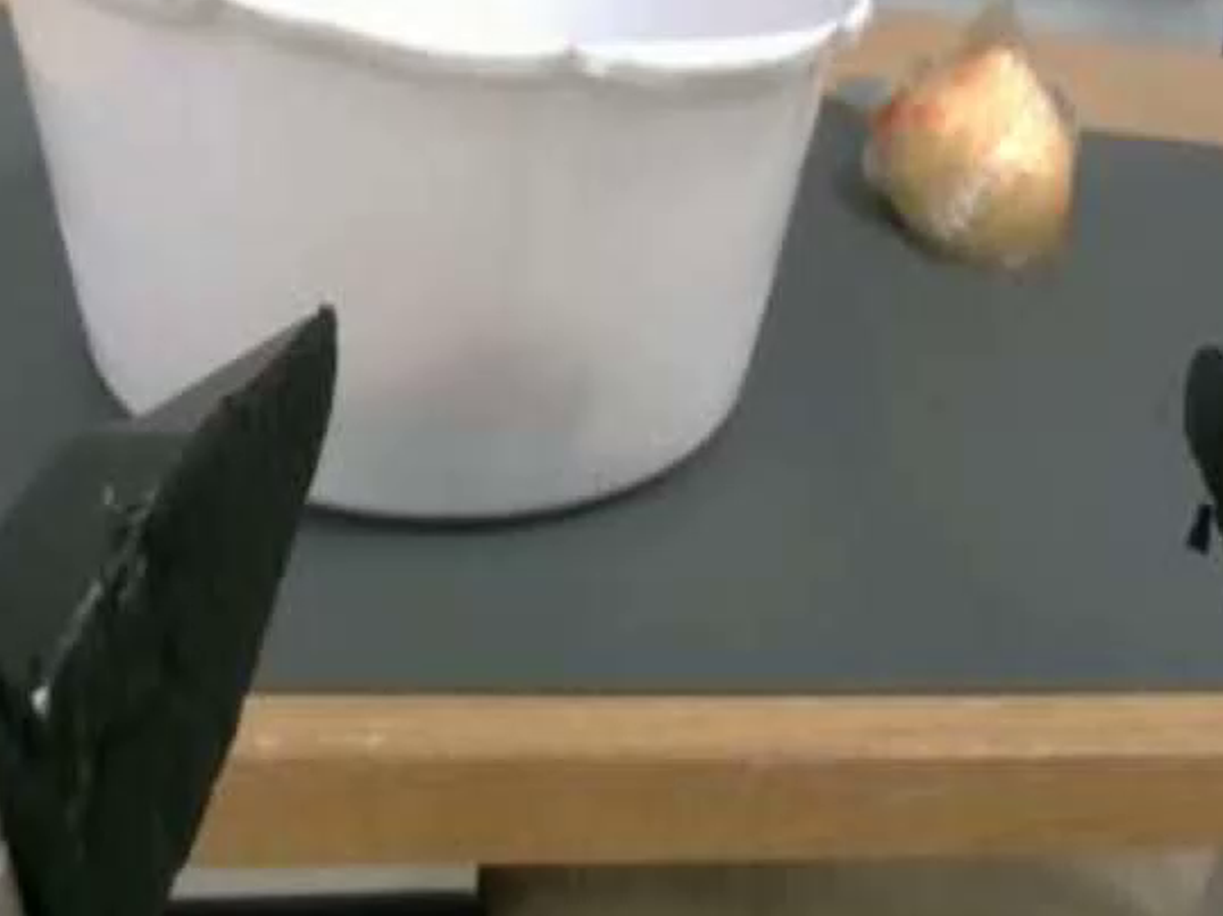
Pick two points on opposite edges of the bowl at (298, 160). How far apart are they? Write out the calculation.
True span ≈ 18.2 cm
Edges: (35, 117), (784, 242)
Apparent span = √((784 - 35)² + (242 - 117)²) = 759 px
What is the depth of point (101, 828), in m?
0.081
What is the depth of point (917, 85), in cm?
45.7
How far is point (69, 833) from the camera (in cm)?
7.7
